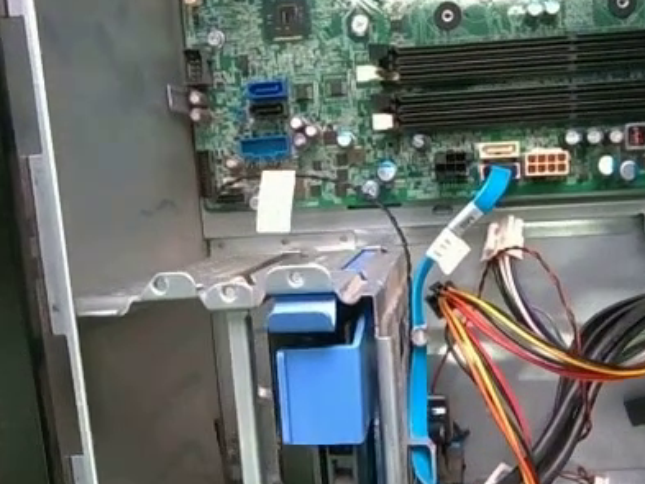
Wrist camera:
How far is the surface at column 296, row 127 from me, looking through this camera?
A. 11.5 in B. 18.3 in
A.

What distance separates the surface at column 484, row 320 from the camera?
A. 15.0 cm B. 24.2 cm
B.

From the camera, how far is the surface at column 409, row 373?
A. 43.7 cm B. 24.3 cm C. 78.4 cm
B.

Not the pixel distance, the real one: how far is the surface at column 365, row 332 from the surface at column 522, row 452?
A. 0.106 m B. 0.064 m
A.

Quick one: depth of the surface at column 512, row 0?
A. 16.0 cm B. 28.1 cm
B.

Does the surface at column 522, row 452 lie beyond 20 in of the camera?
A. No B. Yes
A.

